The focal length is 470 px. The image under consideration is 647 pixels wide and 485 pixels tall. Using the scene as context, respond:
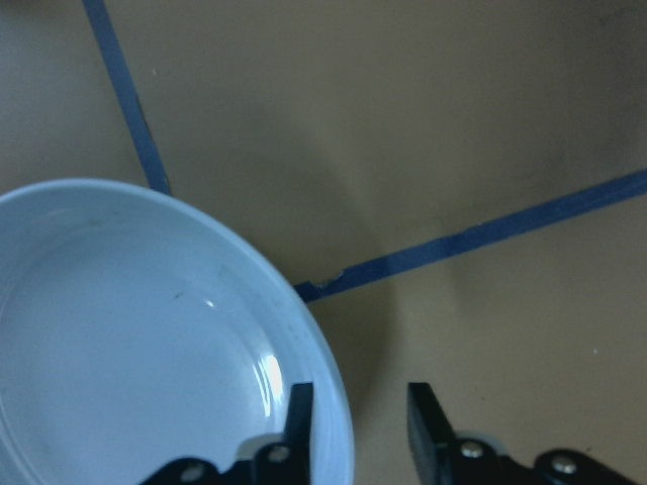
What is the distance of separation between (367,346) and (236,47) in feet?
0.495

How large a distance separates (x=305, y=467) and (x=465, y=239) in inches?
5.07

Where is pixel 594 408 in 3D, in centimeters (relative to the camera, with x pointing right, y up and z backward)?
(12.0, -7.7, -21.1)

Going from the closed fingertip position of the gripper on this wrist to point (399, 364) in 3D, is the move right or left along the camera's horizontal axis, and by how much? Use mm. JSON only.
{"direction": "right", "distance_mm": 22}

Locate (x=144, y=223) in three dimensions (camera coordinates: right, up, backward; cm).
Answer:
(-8.0, 0.7, -20.2)

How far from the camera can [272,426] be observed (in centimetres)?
21.6

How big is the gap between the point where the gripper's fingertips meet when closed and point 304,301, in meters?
0.072

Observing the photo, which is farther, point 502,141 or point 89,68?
point 89,68

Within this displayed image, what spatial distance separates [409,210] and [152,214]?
11.2cm

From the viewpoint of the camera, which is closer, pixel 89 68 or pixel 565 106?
pixel 565 106

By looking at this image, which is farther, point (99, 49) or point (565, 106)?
point (99, 49)

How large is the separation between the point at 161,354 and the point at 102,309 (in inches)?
1.38

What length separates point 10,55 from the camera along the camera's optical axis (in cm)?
22.8

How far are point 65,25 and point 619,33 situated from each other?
0.250 meters

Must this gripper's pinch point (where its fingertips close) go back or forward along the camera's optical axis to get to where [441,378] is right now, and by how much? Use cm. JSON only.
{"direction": "forward", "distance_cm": 5.8}

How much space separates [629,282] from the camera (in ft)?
0.665

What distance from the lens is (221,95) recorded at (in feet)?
0.712

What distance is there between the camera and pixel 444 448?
0.391 ft

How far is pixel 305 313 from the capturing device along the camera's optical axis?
0.198 meters

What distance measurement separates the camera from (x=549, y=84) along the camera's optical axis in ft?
0.651

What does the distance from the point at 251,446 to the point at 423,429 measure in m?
0.051

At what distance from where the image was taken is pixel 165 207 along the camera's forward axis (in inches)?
7.66

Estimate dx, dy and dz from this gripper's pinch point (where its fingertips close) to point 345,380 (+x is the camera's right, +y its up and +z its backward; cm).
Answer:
(-0.3, -0.7, -6.3)

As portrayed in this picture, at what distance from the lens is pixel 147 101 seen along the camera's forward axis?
0.222 m

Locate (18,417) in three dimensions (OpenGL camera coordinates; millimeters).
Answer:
(-154, -89, -230)
